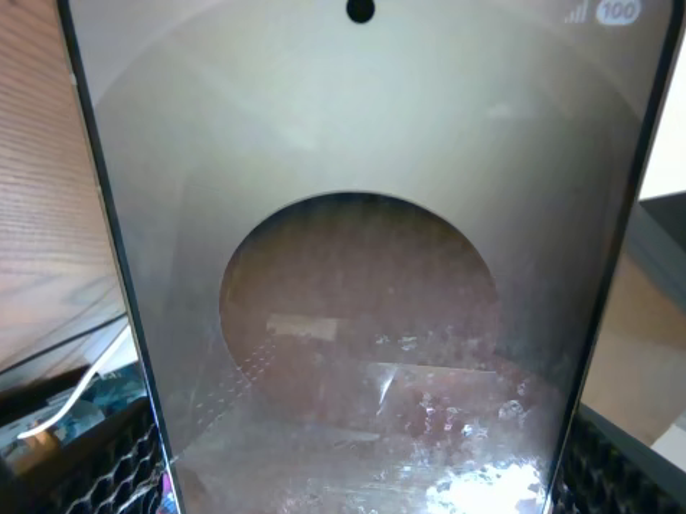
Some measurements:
**to point at the phone at pixel (x=372, y=156) how must the gripper move in left right and up down
A) right 0.3 cm / up 5.6 cm
B) right 0.3 cm / down 5.6 cm**
A

